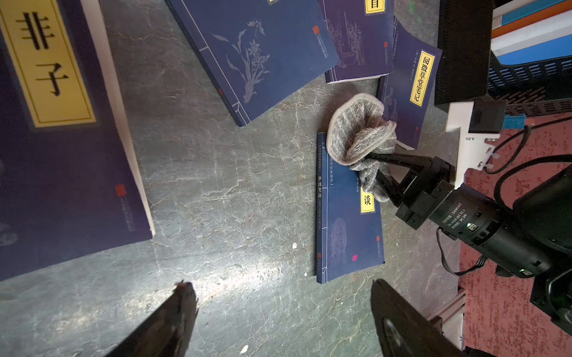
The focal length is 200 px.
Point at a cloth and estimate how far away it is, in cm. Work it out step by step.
Position in the image: (360, 134)
Endpoints: (326, 141), (394, 150)
Span in pixels = √((394 − 326)² + (150 − 141)²) = 69 px
Physical span ≈ 9.6 cm
Distance from the camera = focal length × physical span / span in pixels = 200 × 9.6 / 69 = 27.8 cm
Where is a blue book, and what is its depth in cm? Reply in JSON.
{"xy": [358, 21], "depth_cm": 28.4}
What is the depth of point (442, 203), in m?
0.236
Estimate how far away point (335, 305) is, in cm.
30.1
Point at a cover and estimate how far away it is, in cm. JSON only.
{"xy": [72, 211], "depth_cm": 12.3}
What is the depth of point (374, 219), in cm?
32.9
